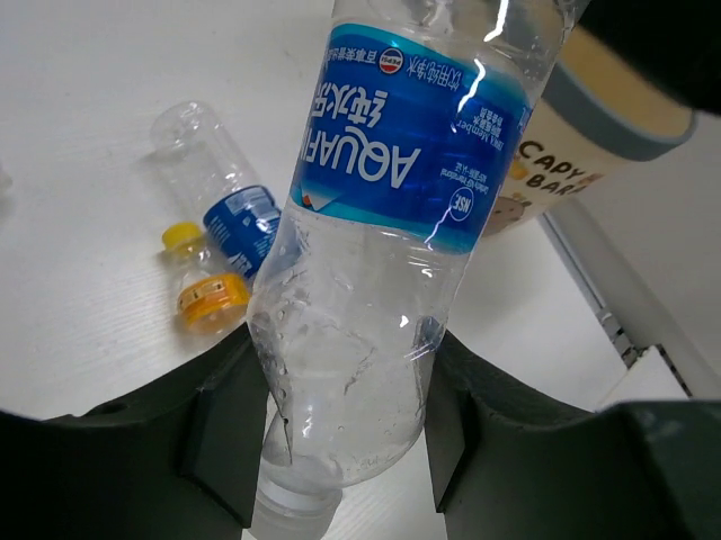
(1) When you look at this picture and think about how far things are from the camera, which would you say is nearer, point column 596, row 26 or the bottle at column 388, row 214?
[A] point column 596, row 26
[B] the bottle at column 388, row 214
Solution: [B] the bottle at column 388, row 214
(2) Point column 380, row 365 is how far from the camera?
[A] 0.106 meters
[B] 0.163 meters
[C] 0.045 meters
[D] 0.069 meters
Solution: [A] 0.106 meters
(3) Can you measure point column 596, row 26 to the bottle at column 388, row 214?
[A] 0.257 meters
[B] 0.067 meters
[C] 0.131 meters
Solution: [C] 0.131 meters
(4) distance from point column 504, row 158 to point column 92, row 345?
[A] 0.506 meters
[B] 0.345 meters
Solution: [B] 0.345 meters
(5) What's the distance from my viewpoint to point column 504, row 158?
[A] 0.186 meters
[B] 0.330 meters
[C] 0.059 meters
[D] 0.105 meters
Solution: [D] 0.105 meters
(6) How far away from the viewer does point column 92, row 345 sit?
[A] 0.179 meters
[B] 0.096 meters
[C] 0.337 meters
[D] 0.051 meters
Solution: [C] 0.337 meters
(7) In this image, is point column 640, row 246 over 2 meters away from the camera?
[A] Yes
[B] No
Solution: [B] No
